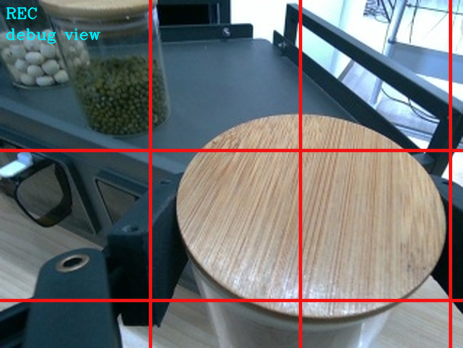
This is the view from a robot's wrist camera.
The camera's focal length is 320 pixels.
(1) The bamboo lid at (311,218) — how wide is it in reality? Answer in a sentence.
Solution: The bamboo lid at (311,218) measures 6.2 cm across.
